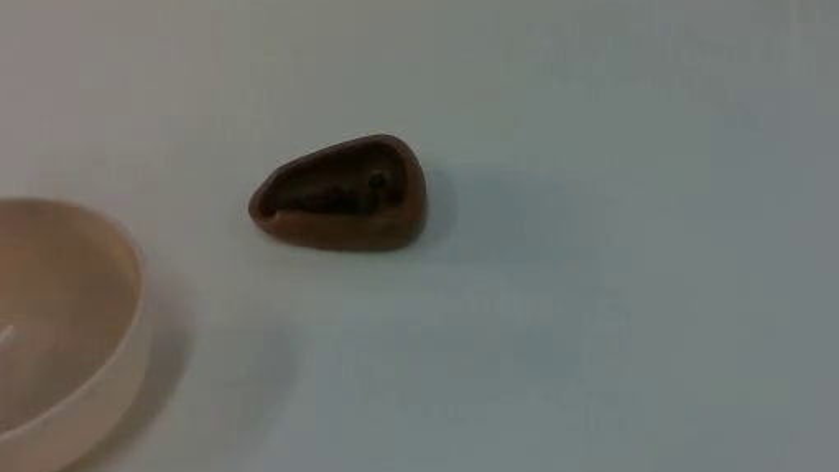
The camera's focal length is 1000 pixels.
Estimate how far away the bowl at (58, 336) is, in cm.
47.5
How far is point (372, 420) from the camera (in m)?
0.468
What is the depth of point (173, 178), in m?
0.583
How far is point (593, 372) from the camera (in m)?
0.481
